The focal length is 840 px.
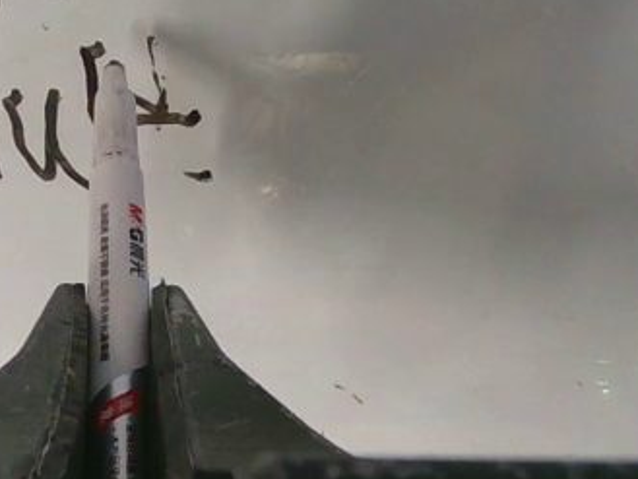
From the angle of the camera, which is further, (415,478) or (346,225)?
(346,225)

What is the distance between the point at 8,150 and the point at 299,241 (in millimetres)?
77

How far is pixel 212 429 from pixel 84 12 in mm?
123

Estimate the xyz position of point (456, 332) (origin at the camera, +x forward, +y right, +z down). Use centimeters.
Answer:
(21.9, 3.2, 2.3)

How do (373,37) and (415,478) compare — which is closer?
(415,478)

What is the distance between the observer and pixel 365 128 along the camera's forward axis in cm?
19.0

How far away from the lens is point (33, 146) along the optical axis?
7.83 inches

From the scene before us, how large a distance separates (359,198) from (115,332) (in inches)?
3.64

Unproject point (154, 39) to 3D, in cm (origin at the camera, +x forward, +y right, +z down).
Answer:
(18.0, -3.6, -4.4)

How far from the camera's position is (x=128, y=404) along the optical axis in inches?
4.26

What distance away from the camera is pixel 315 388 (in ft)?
0.770

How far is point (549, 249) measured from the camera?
0.668ft

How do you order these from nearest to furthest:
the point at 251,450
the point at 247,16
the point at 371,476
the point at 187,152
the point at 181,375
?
the point at 371,476
the point at 251,450
the point at 181,375
the point at 247,16
the point at 187,152

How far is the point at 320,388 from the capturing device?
23.4 cm

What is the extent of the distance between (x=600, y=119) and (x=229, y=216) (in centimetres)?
8.3

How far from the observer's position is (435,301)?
215 millimetres

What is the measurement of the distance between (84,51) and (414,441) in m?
0.138

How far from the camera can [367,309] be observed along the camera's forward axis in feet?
0.715

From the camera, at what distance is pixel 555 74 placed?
7.06 inches

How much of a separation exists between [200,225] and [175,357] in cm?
10.5

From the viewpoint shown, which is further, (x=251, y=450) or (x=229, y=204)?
(x=229, y=204)

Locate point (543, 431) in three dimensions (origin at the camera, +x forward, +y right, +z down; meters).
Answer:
(0.234, 0.055, 0.049)

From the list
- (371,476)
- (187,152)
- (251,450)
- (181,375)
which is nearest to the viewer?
(371,476)
